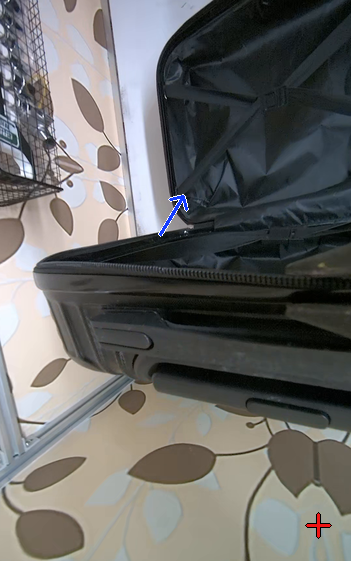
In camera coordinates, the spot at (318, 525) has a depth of 29.0 centimeters.
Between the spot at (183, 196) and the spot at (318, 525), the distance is 52.0 centimeters.
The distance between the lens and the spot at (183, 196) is 37.3 centimeters.
